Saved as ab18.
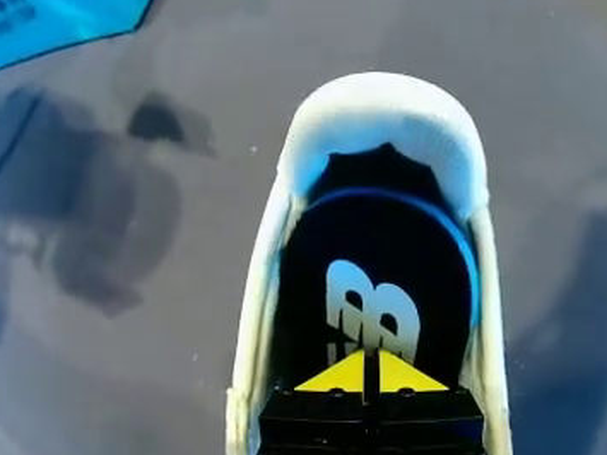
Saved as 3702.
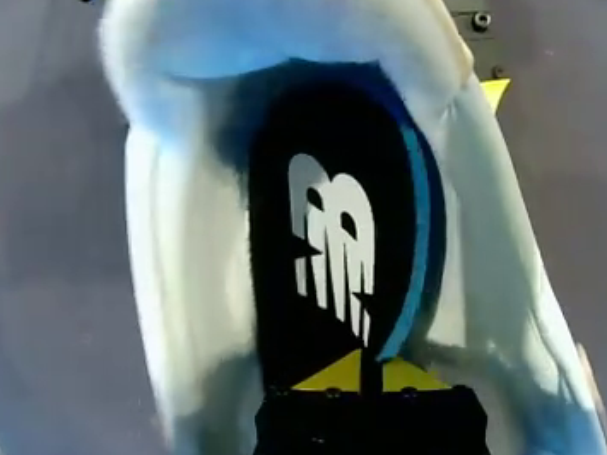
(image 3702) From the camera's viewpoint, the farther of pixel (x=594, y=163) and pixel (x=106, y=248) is pixel (x=106, y=248).
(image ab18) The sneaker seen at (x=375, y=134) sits seven centimetres from the camera.
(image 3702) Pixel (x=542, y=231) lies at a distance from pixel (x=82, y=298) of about twenty-four centimetres.
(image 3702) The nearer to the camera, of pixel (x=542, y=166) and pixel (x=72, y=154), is pixel (x=542, y=166).
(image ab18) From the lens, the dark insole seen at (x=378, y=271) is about nine centimetres away.
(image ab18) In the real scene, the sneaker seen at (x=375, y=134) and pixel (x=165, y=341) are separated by seventeen centimetres, point to point.
